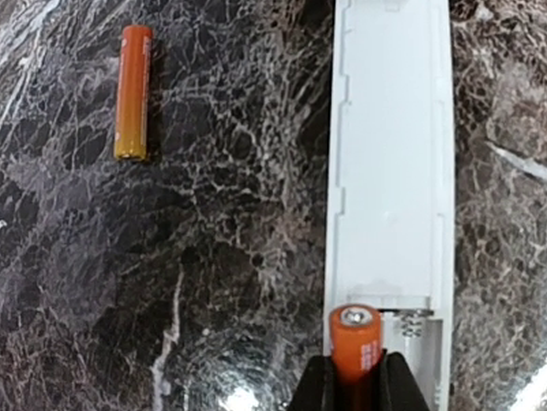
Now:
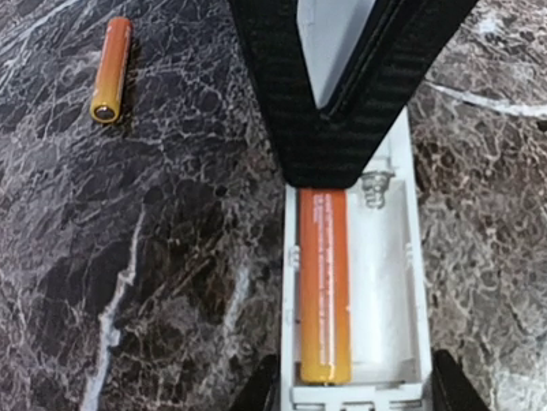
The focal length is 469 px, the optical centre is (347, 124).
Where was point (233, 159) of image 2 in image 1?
[270, 224]
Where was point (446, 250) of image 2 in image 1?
[472, 344]
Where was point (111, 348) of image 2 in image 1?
[164, 396]
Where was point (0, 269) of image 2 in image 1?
[53, 310]
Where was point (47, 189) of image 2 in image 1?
[83, 232]
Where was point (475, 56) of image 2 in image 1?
out of view
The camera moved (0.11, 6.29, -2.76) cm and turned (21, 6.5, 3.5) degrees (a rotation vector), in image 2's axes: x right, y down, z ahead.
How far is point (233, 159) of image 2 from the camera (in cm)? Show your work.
In image 1: (270, 224)
Lens distortion: small
With the camera's turn undone = (270, 224) rotated by (-21, -6.5, -3.5) degrees = (209, 443)
Disparity in y = 443 − 159 = 284 px
Pixels from centre = 443 − 124 = 319 px
Depth = (focal length × move down − pixels from centre × move ahead) ÷ disparity = (469 × 6.29 − 319 × (-2.76)) ÷ 284 = (2950.01 − (-880.44)) ÷ 284 = 3830.45 ÷ 284 = 13.5 cm
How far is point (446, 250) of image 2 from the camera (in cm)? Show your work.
In image 1: (472, 344)
Lens distortion: too large to triangulate
Estimated depth ≈ 11.7 cm
